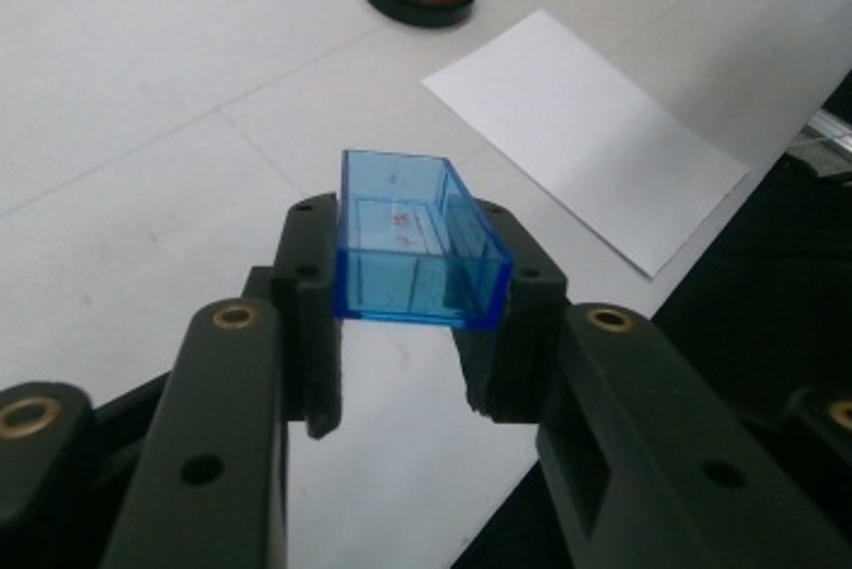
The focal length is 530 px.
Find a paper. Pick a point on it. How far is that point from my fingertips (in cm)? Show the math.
Where the fingertips would meet: pixel (381, 268), depth ≈ 10.8 cm
Paper: pixel (630, 170), depth ≈ 26.4 cm
Ahead = object depth - fingertip depth = 26.4 - 10.8 = 15.6 cm
Right of the fingertips ≈ 13.3 cm
Down from the fingertips ≈ -5.6 cm
Distance = √(ahead² + right² + down²) = √(15.6² + 13.3² + (-5.6)²) = 21.3 cm
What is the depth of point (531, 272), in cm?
9.0
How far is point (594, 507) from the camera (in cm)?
7.1
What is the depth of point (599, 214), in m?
0.247
